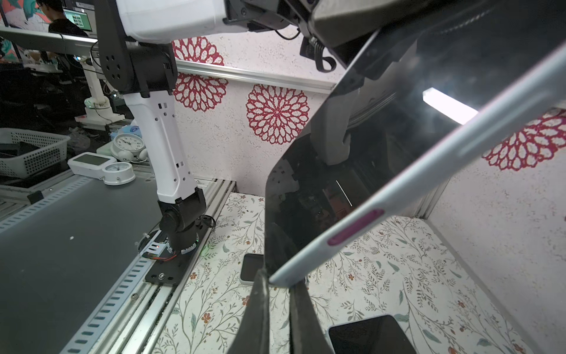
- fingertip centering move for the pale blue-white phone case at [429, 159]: 38 mm right; 68 mm up
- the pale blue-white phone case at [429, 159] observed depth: 50 mm
